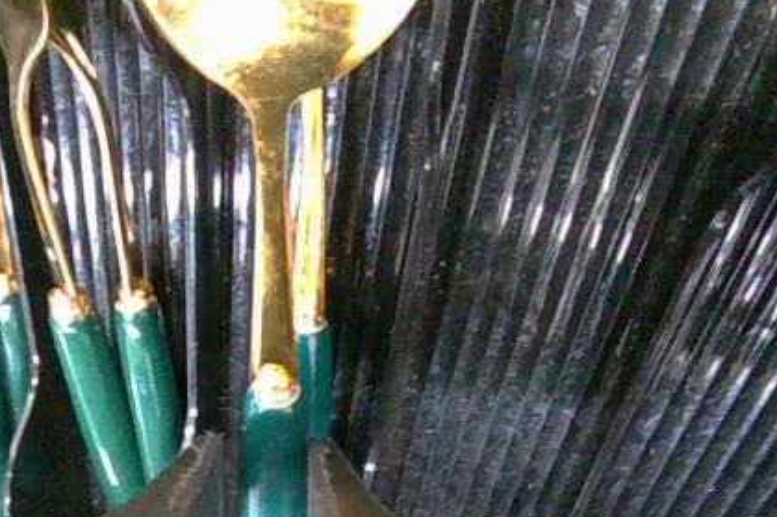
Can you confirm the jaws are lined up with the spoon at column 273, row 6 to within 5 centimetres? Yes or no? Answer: No
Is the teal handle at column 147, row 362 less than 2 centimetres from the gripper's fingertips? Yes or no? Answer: No
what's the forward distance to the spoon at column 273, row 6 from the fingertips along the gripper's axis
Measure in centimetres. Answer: Around 1.7 centimetres forward.
